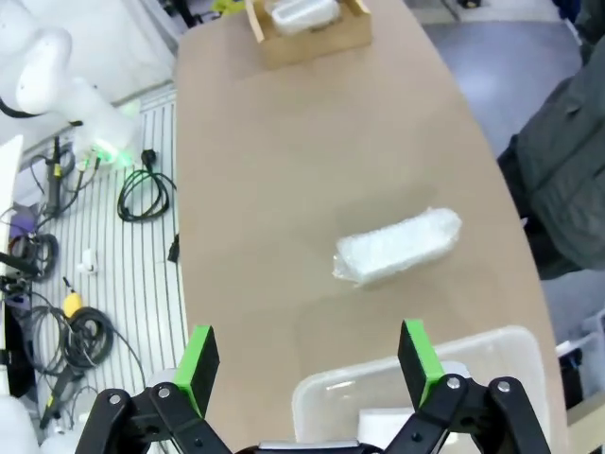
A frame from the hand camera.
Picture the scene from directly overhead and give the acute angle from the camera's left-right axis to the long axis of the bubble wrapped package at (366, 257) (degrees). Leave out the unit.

16

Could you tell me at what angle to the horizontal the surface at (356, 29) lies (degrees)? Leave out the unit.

89

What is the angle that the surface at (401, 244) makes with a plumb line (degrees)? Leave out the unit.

87

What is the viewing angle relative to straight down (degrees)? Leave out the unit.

21

